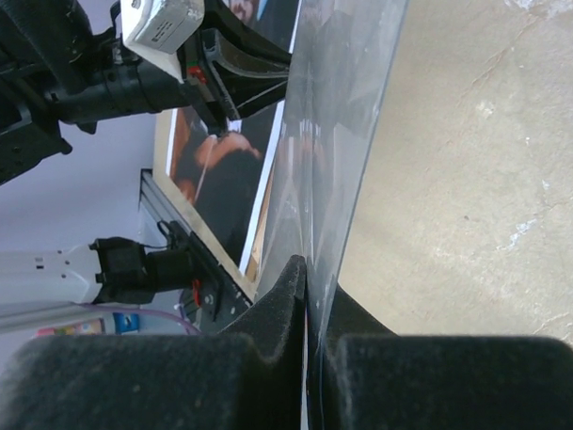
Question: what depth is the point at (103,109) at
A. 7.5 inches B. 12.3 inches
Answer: B.

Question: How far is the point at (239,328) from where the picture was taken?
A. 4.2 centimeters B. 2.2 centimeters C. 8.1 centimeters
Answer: C.

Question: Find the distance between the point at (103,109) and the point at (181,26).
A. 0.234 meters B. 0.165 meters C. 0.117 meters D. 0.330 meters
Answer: C.

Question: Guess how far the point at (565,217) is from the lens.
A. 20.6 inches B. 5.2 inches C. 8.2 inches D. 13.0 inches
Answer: C.

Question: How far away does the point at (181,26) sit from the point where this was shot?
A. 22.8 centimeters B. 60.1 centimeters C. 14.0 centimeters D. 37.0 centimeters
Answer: A.

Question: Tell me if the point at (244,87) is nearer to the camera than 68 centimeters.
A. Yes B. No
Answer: A.

